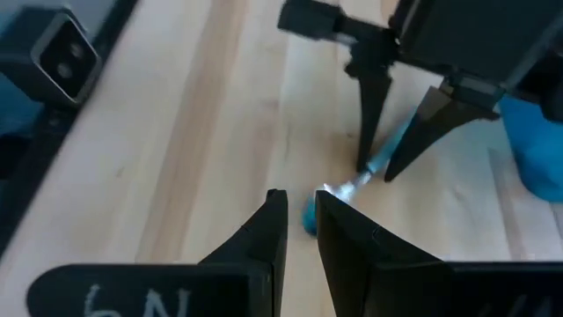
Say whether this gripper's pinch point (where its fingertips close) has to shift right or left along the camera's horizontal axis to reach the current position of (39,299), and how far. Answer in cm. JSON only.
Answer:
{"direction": "left", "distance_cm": 4.1}

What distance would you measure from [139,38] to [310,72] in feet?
0.491

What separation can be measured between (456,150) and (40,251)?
29.8cm

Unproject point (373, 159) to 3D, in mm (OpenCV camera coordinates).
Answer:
(71, 2, 218)

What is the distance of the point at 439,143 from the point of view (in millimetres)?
234

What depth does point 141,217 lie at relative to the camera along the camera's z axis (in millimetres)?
180

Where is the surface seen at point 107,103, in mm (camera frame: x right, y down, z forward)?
(-128, -40, 212)

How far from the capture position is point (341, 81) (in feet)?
0.820

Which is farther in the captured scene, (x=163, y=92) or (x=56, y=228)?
(x=163, y=92)

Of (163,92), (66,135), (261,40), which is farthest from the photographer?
(261,40)

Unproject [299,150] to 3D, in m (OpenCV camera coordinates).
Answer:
(0.015, -0.005, 0.215)

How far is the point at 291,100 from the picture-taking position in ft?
0.768

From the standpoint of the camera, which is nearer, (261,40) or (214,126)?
(214,126)

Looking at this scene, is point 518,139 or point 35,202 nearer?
point 35,202

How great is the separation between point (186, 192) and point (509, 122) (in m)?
0.270

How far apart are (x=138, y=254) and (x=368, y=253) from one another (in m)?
0.154

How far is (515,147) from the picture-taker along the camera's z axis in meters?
0.235

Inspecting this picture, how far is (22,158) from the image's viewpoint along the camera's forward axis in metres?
0.184

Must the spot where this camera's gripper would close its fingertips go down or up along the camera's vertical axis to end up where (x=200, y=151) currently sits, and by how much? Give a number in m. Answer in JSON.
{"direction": "up", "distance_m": 0.022}

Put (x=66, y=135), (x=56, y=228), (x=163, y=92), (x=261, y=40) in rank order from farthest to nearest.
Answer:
(x=261, y=40) → (x=163, y=92) → (x=66, y=135) → (x=56, y=228)

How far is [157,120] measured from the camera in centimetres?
21.1

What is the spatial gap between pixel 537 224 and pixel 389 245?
22.5 centimetres

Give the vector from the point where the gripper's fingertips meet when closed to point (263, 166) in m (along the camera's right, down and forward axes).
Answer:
(-0.022, -0.012, 0.096)

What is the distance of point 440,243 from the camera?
197 mm

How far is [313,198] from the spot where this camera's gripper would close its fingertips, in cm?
9.2

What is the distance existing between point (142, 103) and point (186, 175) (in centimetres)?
7.0

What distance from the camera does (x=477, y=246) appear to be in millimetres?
199
